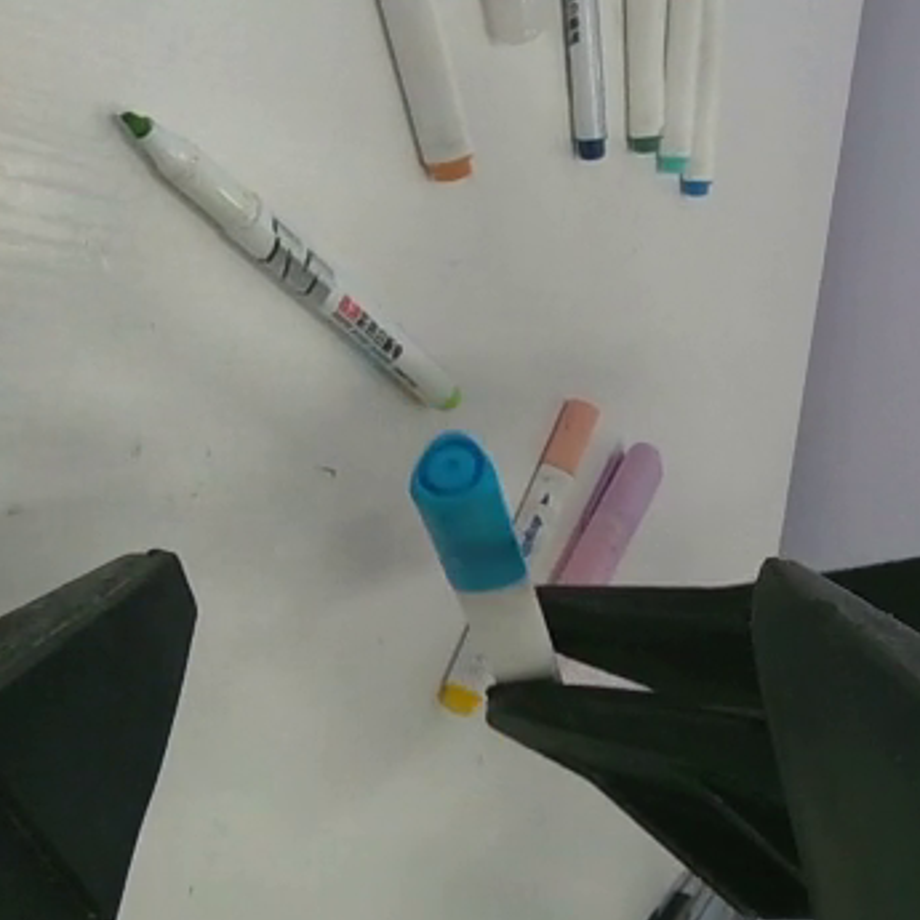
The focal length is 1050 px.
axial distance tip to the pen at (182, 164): 3.3 in
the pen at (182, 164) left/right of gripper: left
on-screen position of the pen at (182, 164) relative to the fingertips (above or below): above
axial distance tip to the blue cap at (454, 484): 0.3 in
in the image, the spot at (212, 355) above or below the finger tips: above
